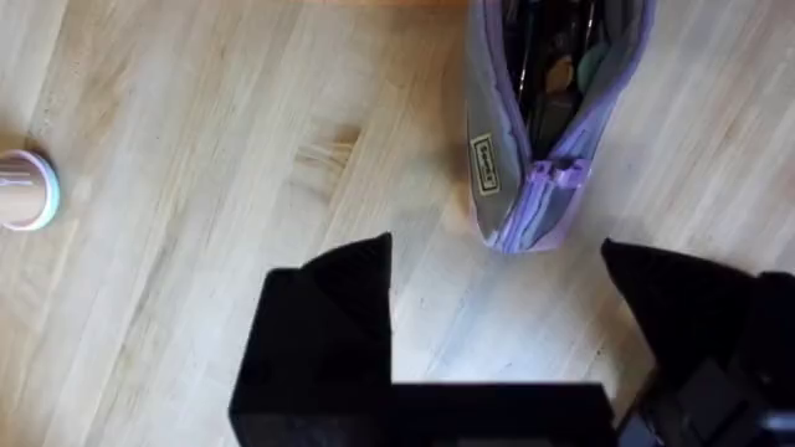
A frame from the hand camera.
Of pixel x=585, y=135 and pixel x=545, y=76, pixel x=545, y=76 is lower.
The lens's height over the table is 371 mm.
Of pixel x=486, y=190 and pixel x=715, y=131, pixel x=486, y=190 is higher.
